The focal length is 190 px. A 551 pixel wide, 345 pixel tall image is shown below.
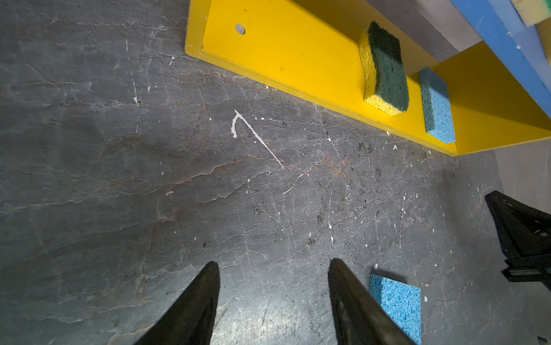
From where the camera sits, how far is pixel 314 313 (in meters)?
0.182

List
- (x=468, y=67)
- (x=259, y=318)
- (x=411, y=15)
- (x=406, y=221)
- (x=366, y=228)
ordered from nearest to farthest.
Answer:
(x=259, y=318) → (x=366, y=228) → (x=406, y=221) → (x=468, y=67) → (x=411, y=15)

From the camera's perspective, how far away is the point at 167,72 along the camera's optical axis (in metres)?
0.158

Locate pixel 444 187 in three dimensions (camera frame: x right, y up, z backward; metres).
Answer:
(0.313, -0.038, -0.355)

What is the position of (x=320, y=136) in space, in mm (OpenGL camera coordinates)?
(54, 31, -227)

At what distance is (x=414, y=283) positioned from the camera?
0.262 meters

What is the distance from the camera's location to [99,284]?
11.7 centimetres

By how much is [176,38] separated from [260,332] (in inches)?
9.46

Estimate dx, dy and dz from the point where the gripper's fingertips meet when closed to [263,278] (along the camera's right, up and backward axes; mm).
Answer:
(-10, -40, -70)

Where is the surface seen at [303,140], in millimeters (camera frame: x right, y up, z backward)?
(32, 26, -214)

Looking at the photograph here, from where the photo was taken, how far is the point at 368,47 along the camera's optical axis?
0.860 feet

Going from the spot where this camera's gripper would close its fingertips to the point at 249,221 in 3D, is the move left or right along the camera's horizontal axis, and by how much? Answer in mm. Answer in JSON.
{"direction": "left", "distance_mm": 22}

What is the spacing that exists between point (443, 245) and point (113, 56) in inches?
18.86

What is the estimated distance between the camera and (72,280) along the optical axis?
11.2 cm

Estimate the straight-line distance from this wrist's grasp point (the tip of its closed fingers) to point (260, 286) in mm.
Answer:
82

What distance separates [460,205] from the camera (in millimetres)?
375

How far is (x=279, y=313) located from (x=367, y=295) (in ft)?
0.411

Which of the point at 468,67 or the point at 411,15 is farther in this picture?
the point at 411,15

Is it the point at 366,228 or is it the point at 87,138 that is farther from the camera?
the point at 366,228

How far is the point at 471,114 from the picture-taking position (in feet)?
1.199

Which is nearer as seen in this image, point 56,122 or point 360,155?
point 56,122

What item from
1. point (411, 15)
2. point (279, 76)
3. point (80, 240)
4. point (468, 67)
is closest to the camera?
point (80, 240)

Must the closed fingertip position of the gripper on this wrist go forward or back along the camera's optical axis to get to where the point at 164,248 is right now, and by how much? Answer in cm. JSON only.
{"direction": "forward", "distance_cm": 4.0}

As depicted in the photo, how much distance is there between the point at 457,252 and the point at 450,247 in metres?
0.022

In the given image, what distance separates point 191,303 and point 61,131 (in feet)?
0.441

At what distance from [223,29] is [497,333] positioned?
63.6 centimetres

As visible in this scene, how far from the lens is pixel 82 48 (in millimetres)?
134
